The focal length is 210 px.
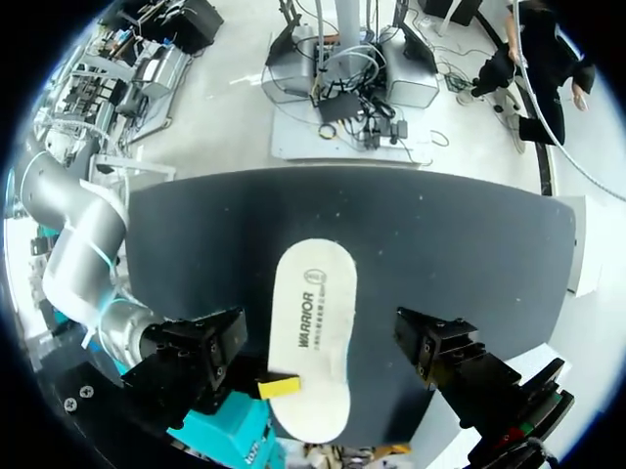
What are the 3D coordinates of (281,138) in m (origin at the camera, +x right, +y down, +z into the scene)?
(-0.188, -0.512, 0.937)

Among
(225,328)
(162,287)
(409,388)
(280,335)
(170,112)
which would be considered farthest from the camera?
(170,112)

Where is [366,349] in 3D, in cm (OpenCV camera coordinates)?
(7.9, 18.2, 30.5)

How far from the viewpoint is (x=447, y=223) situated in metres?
0.263

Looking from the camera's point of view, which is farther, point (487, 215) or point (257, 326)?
point (257, 326)

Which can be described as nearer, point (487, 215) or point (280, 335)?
point (280, 335)

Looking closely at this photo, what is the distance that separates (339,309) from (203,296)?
0.995 feet

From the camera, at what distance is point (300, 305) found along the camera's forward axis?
0.524 ft

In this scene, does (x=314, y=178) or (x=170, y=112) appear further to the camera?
(x=170, y=112)

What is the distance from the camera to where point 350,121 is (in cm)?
87.5

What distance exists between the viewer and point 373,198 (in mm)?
276

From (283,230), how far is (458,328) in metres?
0.265

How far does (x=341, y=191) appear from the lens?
281 mm

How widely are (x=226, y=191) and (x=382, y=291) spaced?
0.960ft

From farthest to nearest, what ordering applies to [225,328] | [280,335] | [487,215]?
[487,215] > [280,335] > [225,328]

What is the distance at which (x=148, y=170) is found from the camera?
92.3 centimetres

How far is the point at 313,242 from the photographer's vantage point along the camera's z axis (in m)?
0.158

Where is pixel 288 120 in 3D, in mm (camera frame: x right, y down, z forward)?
(-156, -607, 917)

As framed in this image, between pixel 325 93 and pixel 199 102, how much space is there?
977 mm

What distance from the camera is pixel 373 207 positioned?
278 mm

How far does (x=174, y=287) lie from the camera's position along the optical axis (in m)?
0.353

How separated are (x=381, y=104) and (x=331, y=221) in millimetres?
871

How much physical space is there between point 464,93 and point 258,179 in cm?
132.4
